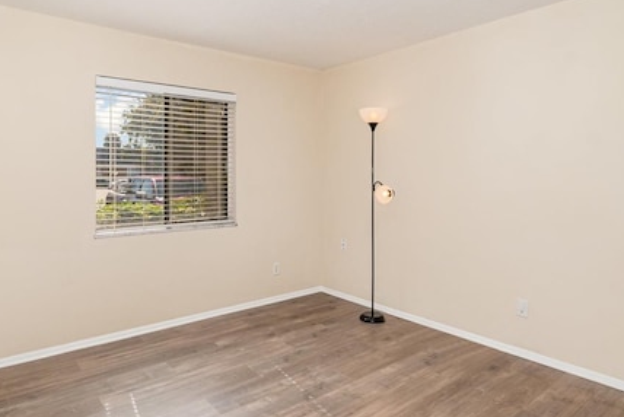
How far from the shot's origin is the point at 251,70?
4234 millimetres

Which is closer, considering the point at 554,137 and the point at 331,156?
the point at 554,137

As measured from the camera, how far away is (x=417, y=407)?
2.54 meters

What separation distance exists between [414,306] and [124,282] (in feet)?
8.45

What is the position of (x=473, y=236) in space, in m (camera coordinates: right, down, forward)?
(1.31, 0.23, 3.55)

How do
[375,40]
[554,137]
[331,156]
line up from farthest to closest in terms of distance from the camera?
[331,156] > [375,40] > [554,137]

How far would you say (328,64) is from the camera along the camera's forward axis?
458 centimetres

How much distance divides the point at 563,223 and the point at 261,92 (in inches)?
115

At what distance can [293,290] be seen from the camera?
4.73 metres

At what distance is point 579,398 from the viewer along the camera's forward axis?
2678 mm

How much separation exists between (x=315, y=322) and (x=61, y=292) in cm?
212

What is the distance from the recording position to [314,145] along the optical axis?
4.83 metres

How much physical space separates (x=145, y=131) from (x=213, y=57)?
986 millimetres

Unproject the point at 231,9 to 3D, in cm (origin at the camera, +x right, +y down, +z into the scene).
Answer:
(-58, -142, 298)

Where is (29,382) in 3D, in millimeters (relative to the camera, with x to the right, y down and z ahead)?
(-1843, 1135, 2724)

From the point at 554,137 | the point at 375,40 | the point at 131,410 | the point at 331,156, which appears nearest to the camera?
the point at 131,410

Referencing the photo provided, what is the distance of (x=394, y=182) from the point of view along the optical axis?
4.11 m

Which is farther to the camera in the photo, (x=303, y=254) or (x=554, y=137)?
(x=303, y=254)

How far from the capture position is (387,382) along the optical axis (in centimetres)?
284

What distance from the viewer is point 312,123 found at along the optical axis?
480 cm

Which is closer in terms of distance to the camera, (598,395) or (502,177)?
(598,395)

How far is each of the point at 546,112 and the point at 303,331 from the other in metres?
2.54

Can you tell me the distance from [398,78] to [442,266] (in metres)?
1.78
